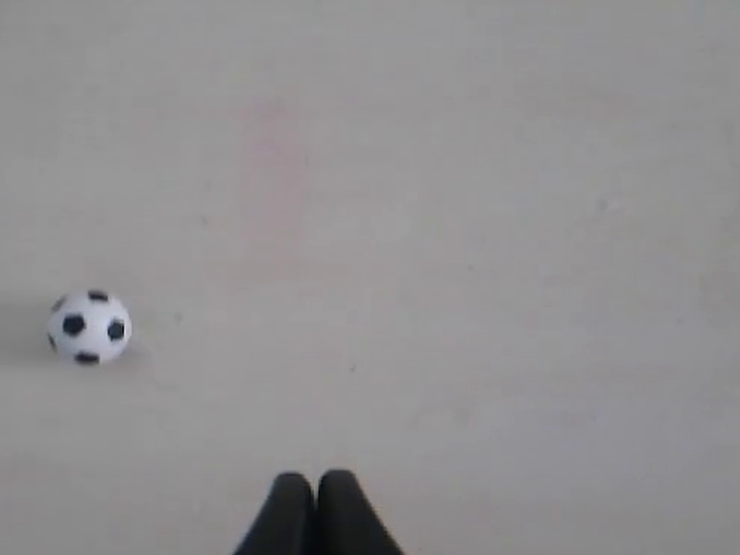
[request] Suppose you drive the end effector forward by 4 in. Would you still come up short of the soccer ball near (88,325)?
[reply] yes
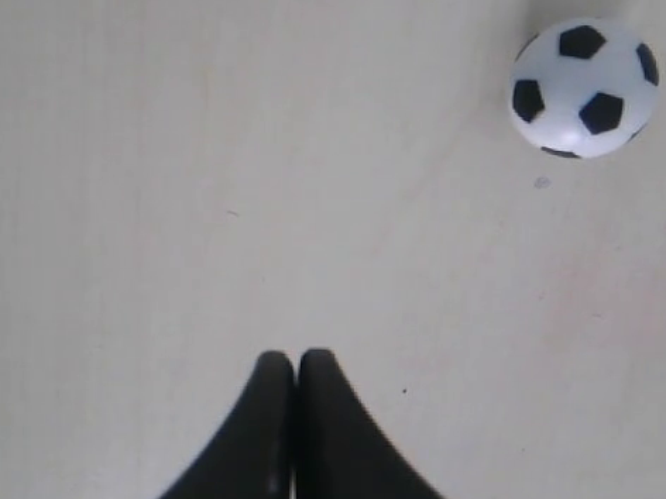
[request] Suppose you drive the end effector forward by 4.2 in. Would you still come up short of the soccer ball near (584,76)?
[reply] no
